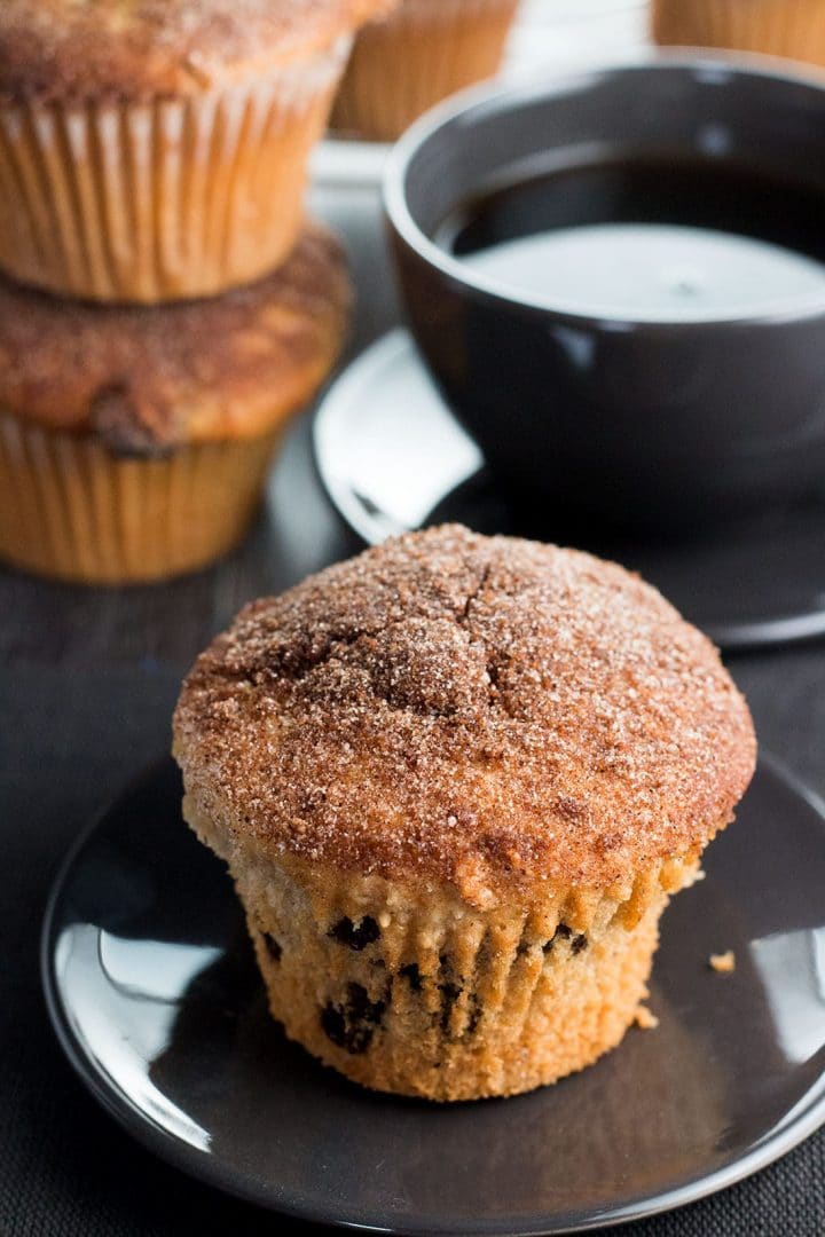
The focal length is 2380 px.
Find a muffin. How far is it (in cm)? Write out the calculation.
Pixel: (462, 803)
Edges: (383, 1090), (531, 545)
Size in pixels = √((531 − 383)² + (1090 − 545)²) = 565 px
Actual size ≈ 7.3 cm
Distance from the camera = focal length × actual size / size in pixels = 2380 × 7.3 / 565 = 30.8 cm
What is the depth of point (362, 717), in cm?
30.4
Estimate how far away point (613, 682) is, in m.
0.311
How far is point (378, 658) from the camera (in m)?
0.311
